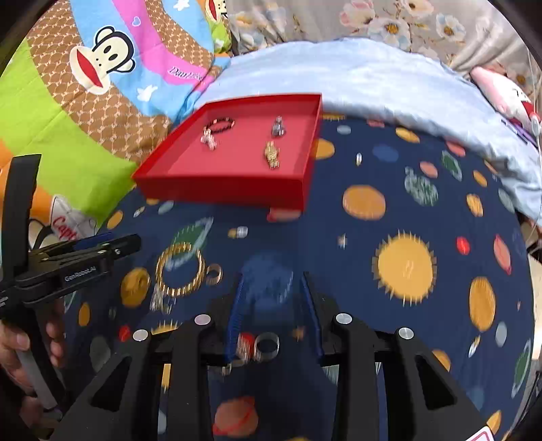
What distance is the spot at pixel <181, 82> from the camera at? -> Roughly 42.5cm.
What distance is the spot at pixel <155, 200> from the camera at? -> Roughly 28.0cm.
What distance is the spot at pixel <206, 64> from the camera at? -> Roughly 48.5cm.
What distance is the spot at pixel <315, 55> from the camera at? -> Roughly 60.9cm.
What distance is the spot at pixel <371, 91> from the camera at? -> Roughly 33.6cm.
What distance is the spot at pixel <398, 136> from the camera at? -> Roughly 28.7cm.
